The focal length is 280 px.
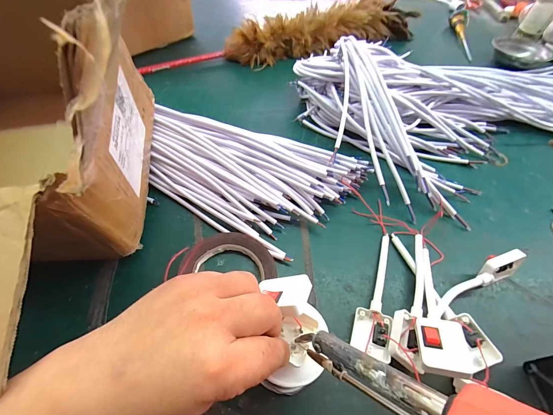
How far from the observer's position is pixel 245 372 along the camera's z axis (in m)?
0.15

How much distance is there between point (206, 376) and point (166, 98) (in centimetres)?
53.3

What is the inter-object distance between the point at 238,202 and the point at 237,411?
22.4 centimetres

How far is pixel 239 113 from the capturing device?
1.714 ft

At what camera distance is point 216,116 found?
51.3 centimetres

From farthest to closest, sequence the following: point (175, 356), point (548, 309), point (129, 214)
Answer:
point (548, 309) → point (129, 214) → point (175, 356)

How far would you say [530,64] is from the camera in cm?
67.5

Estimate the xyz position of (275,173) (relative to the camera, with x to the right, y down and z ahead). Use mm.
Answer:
(-3, -49, 390)

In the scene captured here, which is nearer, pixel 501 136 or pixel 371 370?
pixel 371 370

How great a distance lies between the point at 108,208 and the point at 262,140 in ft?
0.78

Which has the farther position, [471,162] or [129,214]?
[471,162]

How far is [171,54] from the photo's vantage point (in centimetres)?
67.8

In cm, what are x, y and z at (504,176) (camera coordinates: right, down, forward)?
(36.2, -5.0, 46.0)

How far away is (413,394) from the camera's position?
0.436 ft

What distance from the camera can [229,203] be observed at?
14.54 inches

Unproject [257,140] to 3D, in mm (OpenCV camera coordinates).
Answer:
(-29, -101, 414)

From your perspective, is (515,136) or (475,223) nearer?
(475,223)

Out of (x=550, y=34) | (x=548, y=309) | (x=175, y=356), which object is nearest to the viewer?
(x=175, y=356)

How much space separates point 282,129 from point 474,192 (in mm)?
318

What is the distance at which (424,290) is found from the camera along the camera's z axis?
1.035 feet

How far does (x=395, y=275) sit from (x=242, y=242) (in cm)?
18.9

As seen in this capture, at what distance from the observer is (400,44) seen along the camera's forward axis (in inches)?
30.05

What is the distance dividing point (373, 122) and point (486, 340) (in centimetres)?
28.9
